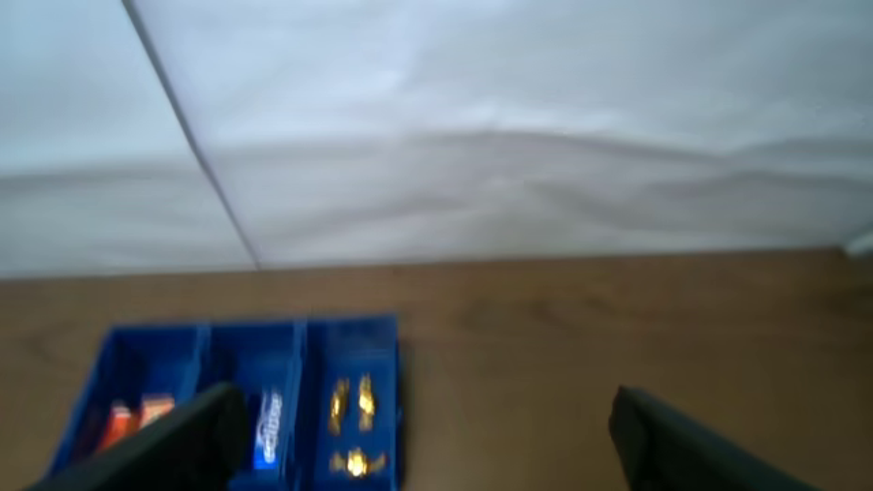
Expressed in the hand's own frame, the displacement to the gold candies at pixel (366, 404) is 7.8 centimeters to the left, 30.1 centimeters down and 26.9 centimeters forward.
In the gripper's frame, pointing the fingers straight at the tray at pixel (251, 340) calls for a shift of 20.1 centimeters to the left and 23.8 centimeters down.
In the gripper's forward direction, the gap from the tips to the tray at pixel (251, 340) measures 29.7 centimeters.
